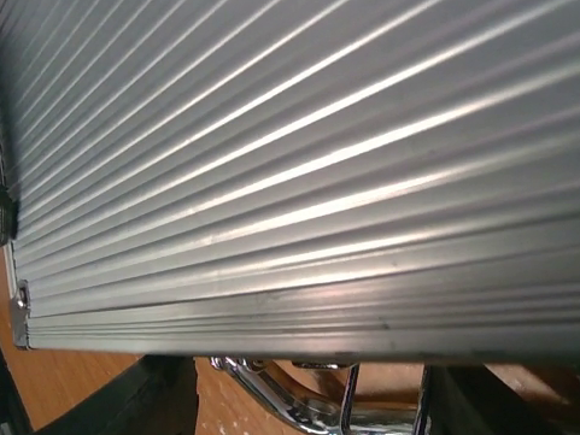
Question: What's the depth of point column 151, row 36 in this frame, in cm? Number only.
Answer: 8.1

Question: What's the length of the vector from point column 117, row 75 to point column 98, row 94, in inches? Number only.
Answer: 0.4

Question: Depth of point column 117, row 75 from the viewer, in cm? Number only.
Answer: 9.1

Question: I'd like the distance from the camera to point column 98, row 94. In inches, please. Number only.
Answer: 3.8

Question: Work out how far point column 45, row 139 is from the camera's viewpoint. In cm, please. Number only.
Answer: 11.7

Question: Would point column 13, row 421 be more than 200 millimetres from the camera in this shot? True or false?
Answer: true

